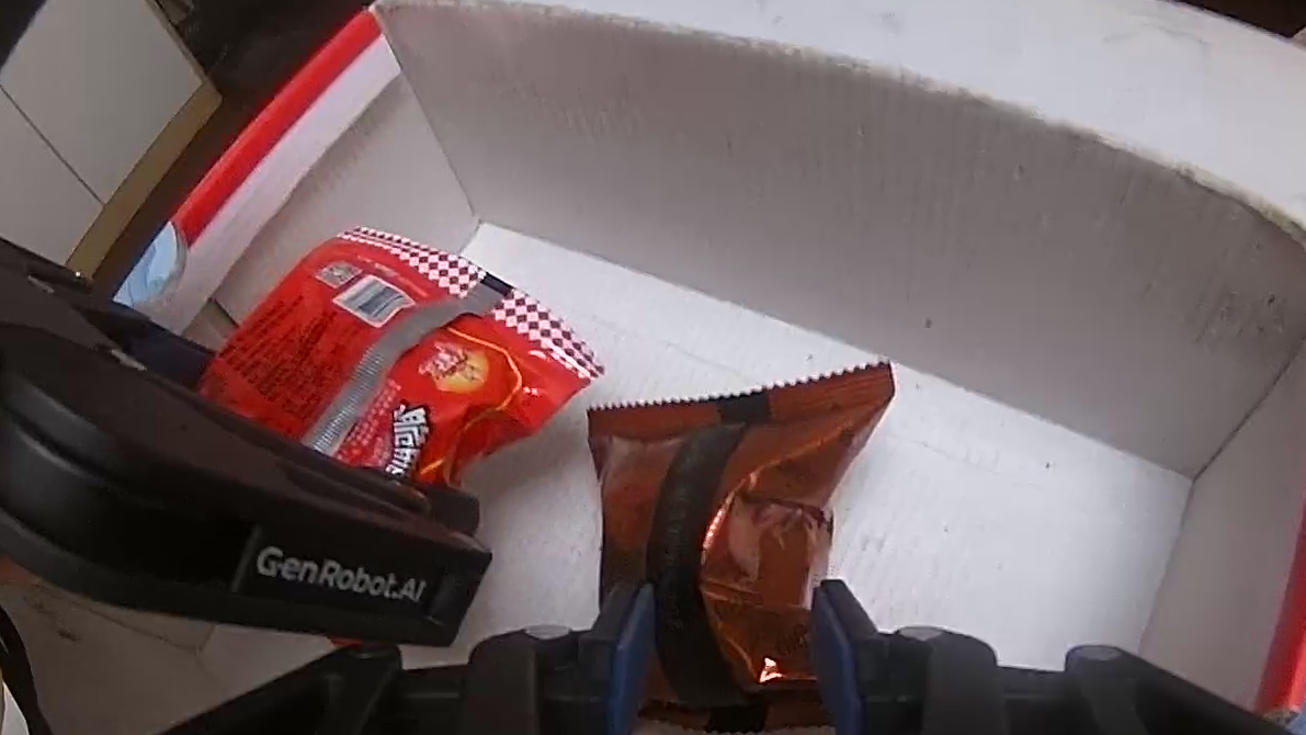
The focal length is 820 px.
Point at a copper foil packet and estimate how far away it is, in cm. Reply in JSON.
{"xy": [714, 489], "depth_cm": 18.0}
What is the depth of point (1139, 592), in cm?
21.0
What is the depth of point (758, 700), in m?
0.173
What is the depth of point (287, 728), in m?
0.074
